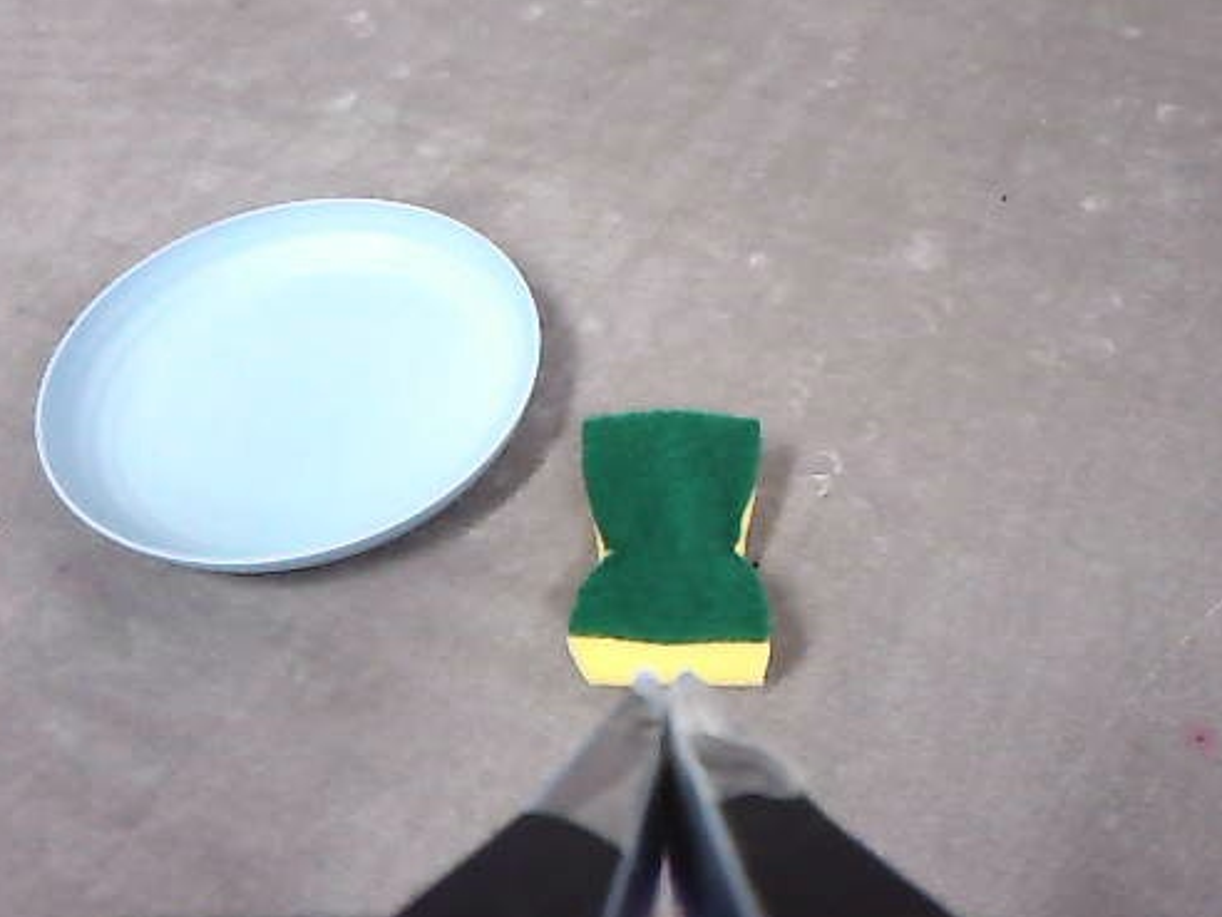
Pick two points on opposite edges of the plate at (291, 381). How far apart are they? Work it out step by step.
Actual span ≈ 20.1 cm
Edges: (40, 465), (538, 309)
Apparent span = sqrt((538 - 40)^2 + (465 - 309)^2) = 522 px
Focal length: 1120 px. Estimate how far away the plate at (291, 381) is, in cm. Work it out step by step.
Distance from the camera = focal length * actual span / apparent span = 1120 * 20.1 / 522 = 43.1 cm
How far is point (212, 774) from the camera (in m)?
0.376
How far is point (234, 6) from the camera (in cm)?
65.7
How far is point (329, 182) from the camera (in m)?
0.558
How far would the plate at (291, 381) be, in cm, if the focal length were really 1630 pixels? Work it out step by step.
Distance from the camera = focal length * actual span / apparent span = 1630 * 20.1 / 522 = 62.8 cm
